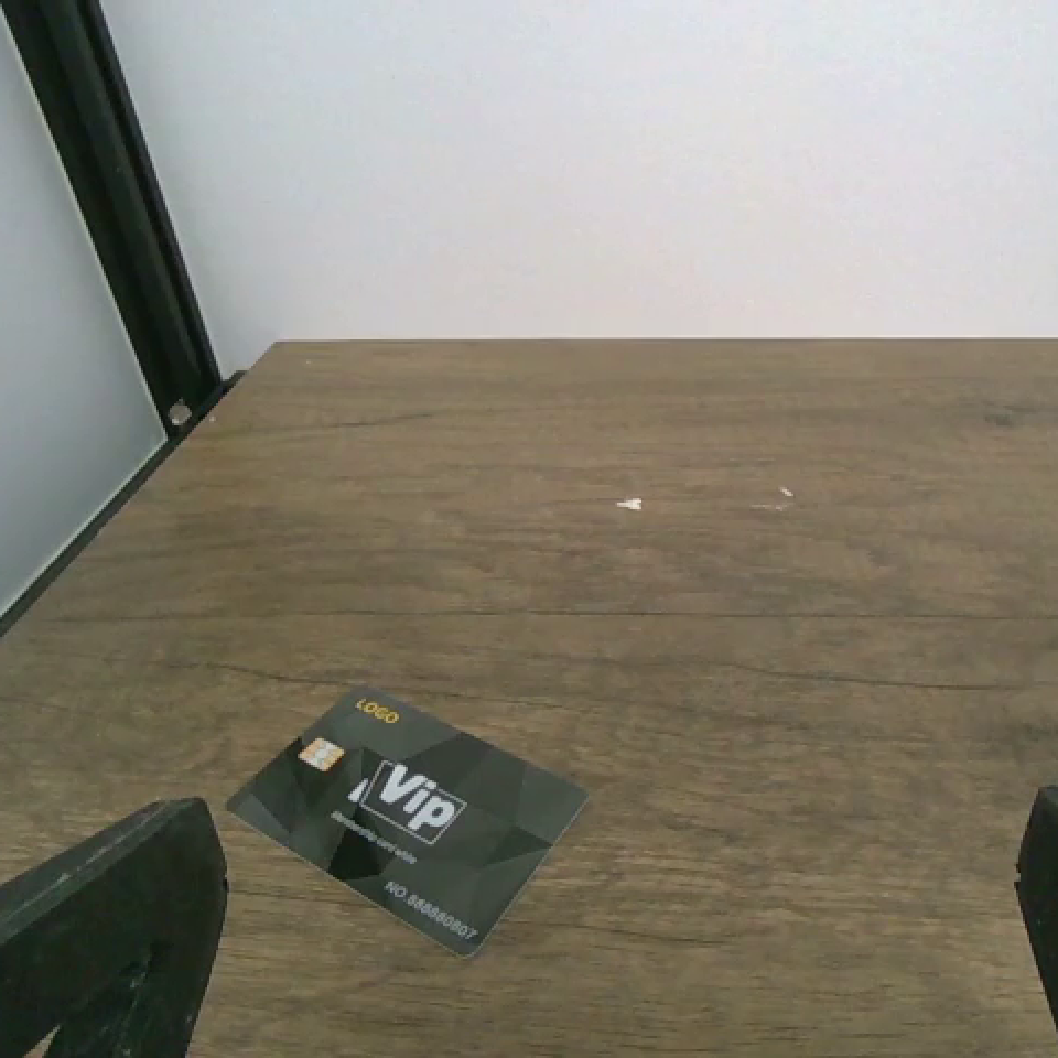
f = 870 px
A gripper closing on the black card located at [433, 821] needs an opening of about 5.3 centimetres.
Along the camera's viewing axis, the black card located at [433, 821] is 22.9 centimetres out.
